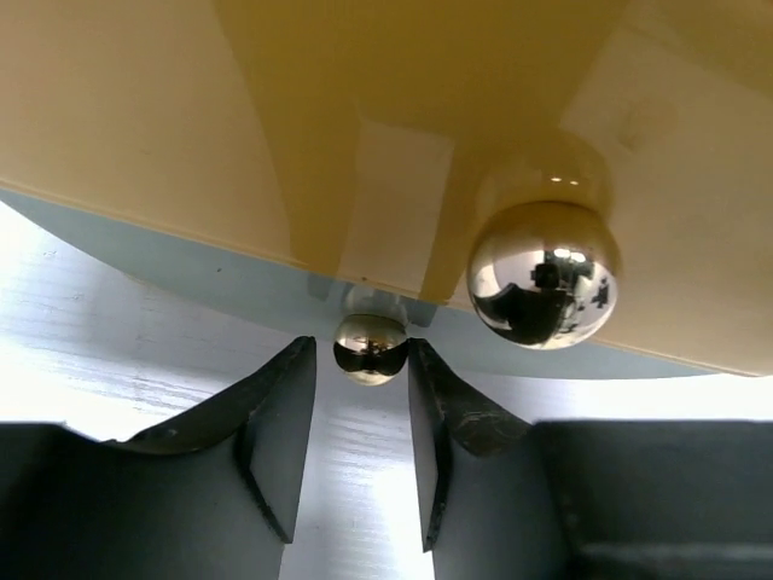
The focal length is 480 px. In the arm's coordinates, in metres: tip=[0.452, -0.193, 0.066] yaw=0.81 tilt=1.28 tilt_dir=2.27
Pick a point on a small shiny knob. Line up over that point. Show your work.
Small shiny knob: at (370, 348)
Spot straight below the gripper: (360, 347)
Offset right in the picture ≈ -0.002 m
Offset up in the picture ≈ -0.005 m
Picture right, in the arm's axes = (cos(yaw), sin(yaw)) = (cos(0.81), sin(0.81)) = (0.689, 0.724)
Picture up, in the arm's axes = (-sin(yaw), cos(yaw)) = (-0.724, 0.689)
Move = offset right × picture right + offset up × picture up = -0.002 × (0.689, 0.724) + (-0.005) × (-0.724, 0.689) = (0.002, -0.005) m
Goal = tip + move = (0.452, -0.193) + (0.002, -0.005) = (0.454, -0.198) m
Distance to move = √(0.002² + (-0.005)²) = 0.005 m
Lined up before moving (within 0.02 m)? 0.005 < 0.02, so yes
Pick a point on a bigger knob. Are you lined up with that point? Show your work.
Bigger knob: at (544, 273)
Spot straight below the gripper: (360, 347)
Offset right in the picture ≈ 0.000 m
Offset up in the picture ≈ -0.010 m, after correcting for the viewing angle (in raw pixels, the point is above the landing spot)
Picture right, in the arm's axes = (cos(yaw), sin(yaw)) = (cos(0.81), sin(0.81)) = (0.689, 0.724)
Picture up, in the arm's axes = (-sin(yaw), cos(yaw)) = (-0.724, 0.689)
Move = offset right × picture right + offset up × picture up = 0.000 × (0.689, 0.724) + (-0.010) × (-0.724, 0.689) = (0.007, -0.007) m
Goal = tip + move = (0.452, -0.193) + (0.007, -0.007) = (0.459, -0.200) m
Distance to move = √(0.007² + (-0.007)²) = 0.010 m
Lined up (within 0.02 m)? 0.010 < 0.02, so yes
